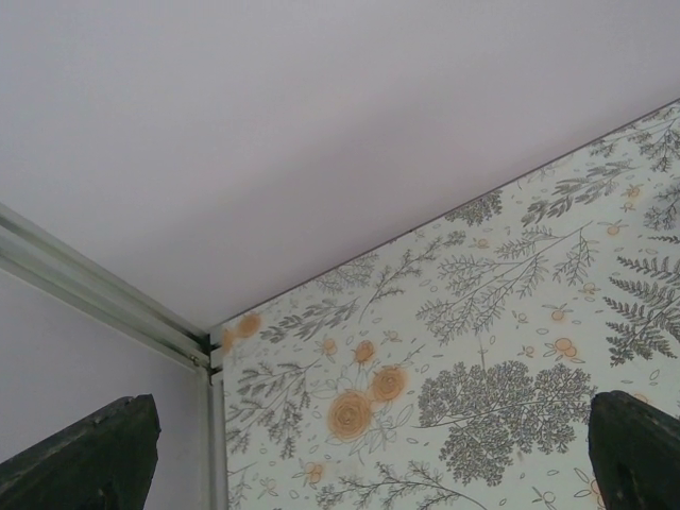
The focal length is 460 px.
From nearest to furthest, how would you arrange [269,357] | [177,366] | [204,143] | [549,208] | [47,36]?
[47,36], [204,143], [549,208], [269,357], [177,366]

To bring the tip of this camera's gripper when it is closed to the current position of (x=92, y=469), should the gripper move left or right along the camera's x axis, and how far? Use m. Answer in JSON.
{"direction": "left", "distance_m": 0.047}

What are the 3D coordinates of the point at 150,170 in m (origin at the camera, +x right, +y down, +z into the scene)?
(-0.151, -0.068, 0.374)

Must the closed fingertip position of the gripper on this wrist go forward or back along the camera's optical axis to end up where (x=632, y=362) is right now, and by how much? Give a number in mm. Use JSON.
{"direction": "forward", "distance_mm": 211}

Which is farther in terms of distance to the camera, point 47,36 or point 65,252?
point 65,252

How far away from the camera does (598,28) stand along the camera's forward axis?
34.8 centimetres

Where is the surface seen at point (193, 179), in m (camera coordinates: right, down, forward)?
(-0.121, -0.063, 0.389)

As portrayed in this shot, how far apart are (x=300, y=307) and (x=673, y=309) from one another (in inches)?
12.53

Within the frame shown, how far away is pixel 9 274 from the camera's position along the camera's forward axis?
366mm

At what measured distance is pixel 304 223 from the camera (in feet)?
1.467

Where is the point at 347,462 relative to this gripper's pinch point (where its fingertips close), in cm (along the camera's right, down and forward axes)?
(0.0, 12.8, 26.5)

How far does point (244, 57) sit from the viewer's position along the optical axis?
32.2 cm

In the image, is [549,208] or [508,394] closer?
[508,394]

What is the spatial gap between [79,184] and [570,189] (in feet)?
1.358

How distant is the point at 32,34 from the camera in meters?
0.281

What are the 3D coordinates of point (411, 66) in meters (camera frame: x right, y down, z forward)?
(0.055, -0.144, 0.348)

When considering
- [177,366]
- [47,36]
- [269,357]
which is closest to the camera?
[47,36]

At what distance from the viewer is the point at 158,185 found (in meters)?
0.385

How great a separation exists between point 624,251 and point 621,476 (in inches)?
12.79

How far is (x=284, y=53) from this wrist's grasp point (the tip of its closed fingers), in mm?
292

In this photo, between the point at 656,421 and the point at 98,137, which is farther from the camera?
the point at 98,137

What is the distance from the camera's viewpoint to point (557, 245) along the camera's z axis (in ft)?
1.243

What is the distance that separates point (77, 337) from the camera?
0.401 m

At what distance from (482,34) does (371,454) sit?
0.330 m

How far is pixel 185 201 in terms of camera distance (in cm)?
40.2

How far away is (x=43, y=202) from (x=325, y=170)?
229mm

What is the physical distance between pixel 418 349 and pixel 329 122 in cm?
20.1
